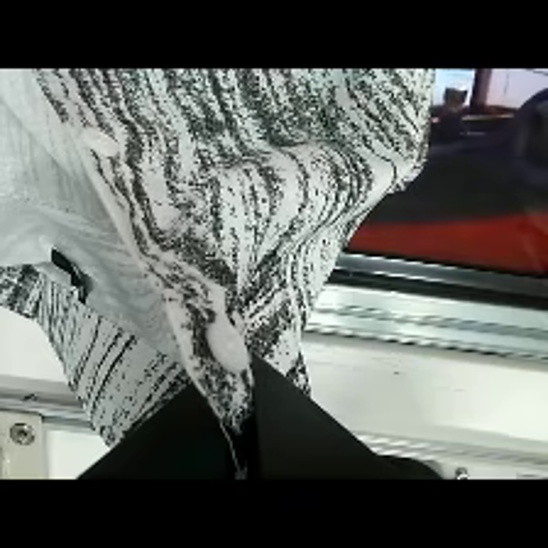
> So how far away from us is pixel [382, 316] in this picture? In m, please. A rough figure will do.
0.41
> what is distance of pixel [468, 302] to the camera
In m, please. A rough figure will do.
0.40
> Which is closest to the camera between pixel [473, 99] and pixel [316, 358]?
pixel [473, 99]
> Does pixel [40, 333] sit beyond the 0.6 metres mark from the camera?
no
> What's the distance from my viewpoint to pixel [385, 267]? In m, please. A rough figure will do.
0.40
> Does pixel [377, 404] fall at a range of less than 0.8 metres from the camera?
yes
